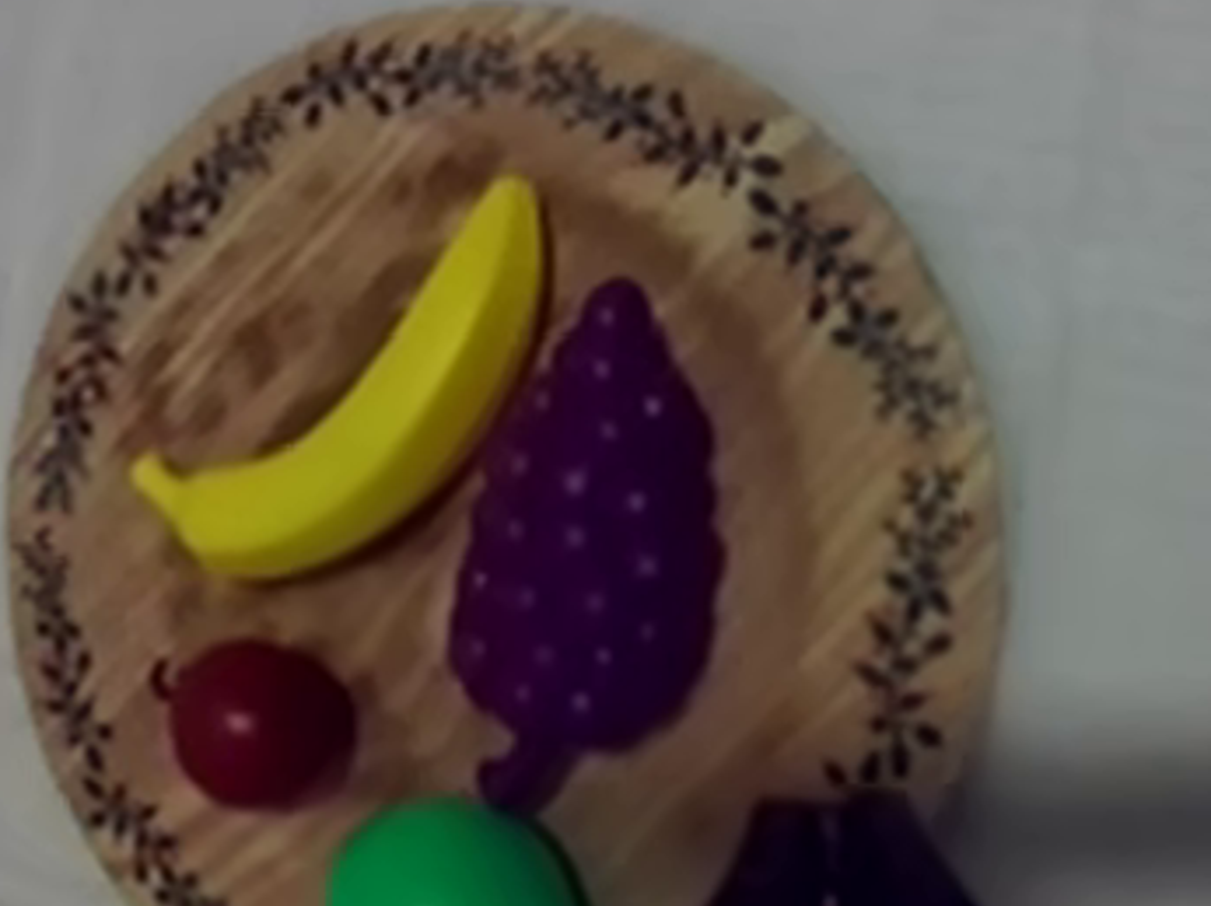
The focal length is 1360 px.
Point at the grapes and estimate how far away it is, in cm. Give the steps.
Pixel: (579, 557)
Edges: (471, 530), (723, 570)
Size in the image = √((723 − 471)² + (570 − 530)²) = 255 px
Actual size ≈ 6.7 cm
Distance = focal length × actual size / size in the image = 1360 × 6.7 / 255 = 35.7 cm
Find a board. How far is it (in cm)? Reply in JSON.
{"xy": [827, 449], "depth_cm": 36.2}
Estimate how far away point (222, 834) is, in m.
0.401
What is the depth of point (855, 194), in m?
0.355
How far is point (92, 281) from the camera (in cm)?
39.9
